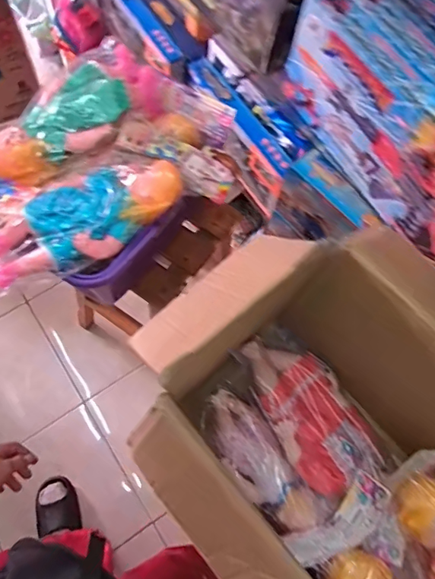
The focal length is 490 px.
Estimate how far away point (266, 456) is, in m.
0.76
